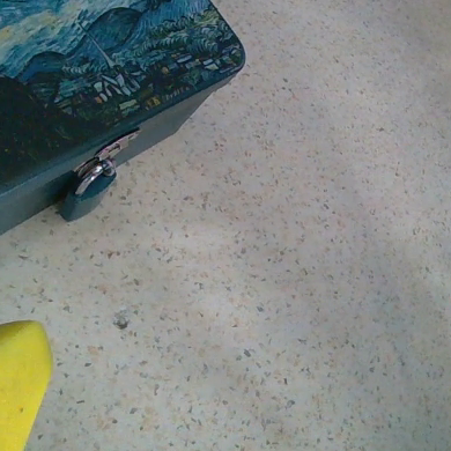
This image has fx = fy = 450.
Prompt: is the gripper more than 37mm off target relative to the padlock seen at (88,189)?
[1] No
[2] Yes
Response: 2

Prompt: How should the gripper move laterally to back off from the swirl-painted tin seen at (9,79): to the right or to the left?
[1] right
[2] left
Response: 1

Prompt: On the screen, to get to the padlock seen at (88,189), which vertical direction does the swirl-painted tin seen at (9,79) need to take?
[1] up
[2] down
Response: 2

